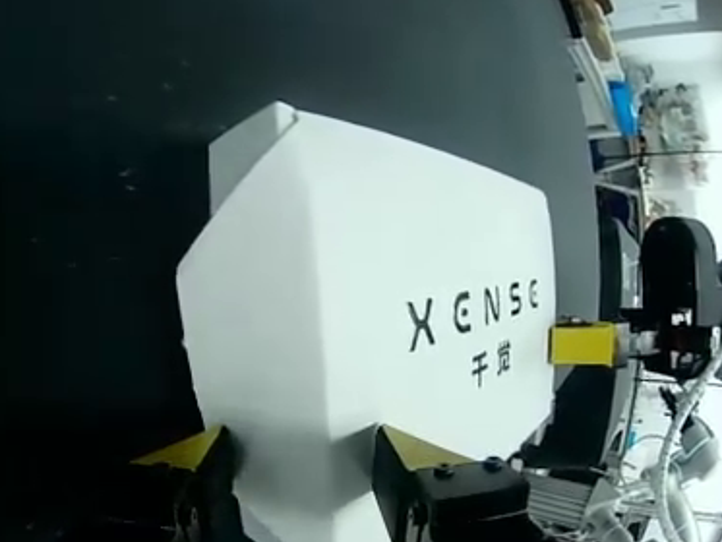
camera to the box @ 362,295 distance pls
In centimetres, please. 11.0 cm.
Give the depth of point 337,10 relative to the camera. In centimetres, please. 16.7 cm.
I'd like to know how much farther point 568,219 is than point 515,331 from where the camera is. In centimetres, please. 25.5 cm.
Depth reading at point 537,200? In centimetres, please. 22.6 cm.
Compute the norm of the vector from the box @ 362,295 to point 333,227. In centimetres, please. 2.0 cm.
